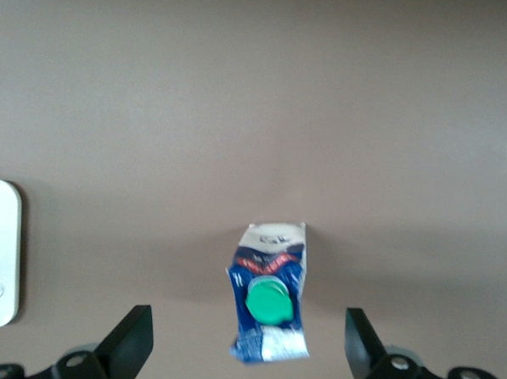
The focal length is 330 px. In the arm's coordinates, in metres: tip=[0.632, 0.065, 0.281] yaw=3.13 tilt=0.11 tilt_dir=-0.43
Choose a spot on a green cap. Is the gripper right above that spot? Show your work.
Green cap: pixel (268, 303)
Where the gripper would land: (278, 243)
Gap right in the picture ≈ -0.001 m
Gap up in the picture ≈ -0.026 m
Picture right, in the arm's axes = (cos(yaw), sin(yaw)) = (cos(3.13), sin(3.13)) = (-1.000, 0.012)
Picture up, in the arm's axes = (-sin(yaw), cos(yaw)) = (-0.012, -1.000)
Move = gap right × picture right + gap up × picture up = -0.001 × (-1.000, 0.012) + (-0.026) × (-0.012, -1.000) = (0.001, 0.026) m
Target = tip + move = (0.632, 0.065) + (0.001, 0.026) = (0.633, 0.091) m
Length of the move = √(0.001² + 0.026²) = 0.026 m
Lined up (within 0.02 m)? 0.026 ≥ 0.02, so no
